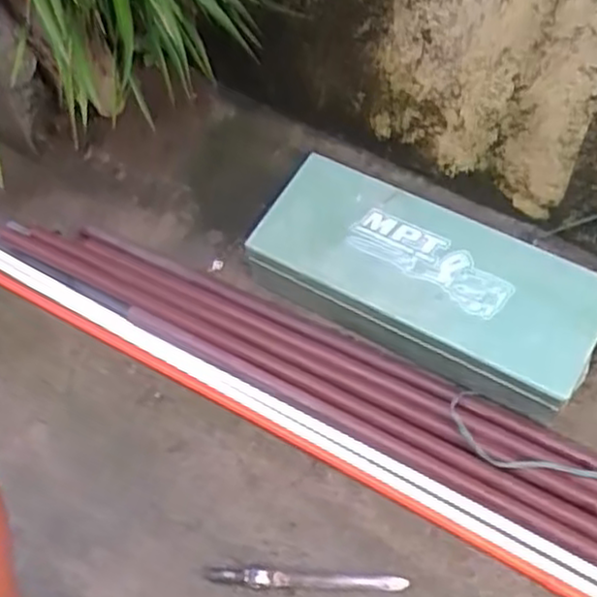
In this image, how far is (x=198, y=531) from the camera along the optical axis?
133.0 centimetres

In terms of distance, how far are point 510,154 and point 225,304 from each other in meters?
0.671

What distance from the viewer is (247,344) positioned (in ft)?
4.958

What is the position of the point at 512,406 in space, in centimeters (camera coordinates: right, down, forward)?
(40.6, 20.6, 140.2)

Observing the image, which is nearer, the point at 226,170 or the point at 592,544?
the point at 592,544

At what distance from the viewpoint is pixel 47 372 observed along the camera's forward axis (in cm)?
151.7

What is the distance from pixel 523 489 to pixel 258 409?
518 millimetres

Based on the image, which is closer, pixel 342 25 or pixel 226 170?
pixel 342 25

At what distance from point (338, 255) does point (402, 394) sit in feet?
0.984

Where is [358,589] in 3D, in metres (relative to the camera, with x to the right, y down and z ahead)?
(0.103, 0.504, 1.269)

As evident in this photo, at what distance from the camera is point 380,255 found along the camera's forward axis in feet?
4.737

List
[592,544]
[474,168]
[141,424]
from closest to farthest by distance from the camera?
[592,544] < [141,424] < [474,168]

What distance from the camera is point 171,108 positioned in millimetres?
1722

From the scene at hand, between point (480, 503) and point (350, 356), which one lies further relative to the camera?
point (350, 356)

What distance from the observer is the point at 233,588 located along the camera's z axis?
126.5cm

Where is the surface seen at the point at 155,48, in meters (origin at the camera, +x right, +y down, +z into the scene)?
(-0.326, -0.569, 1.694)

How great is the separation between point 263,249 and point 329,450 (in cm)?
41.4

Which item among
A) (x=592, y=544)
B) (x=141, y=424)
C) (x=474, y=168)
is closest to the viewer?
(x=592, y=544)

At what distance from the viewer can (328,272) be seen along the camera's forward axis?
4.670 feet

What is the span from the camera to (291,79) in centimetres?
171.2

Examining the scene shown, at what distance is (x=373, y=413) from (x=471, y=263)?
0.346 meters

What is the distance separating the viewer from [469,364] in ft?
4.503

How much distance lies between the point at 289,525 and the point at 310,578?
4.01 inches
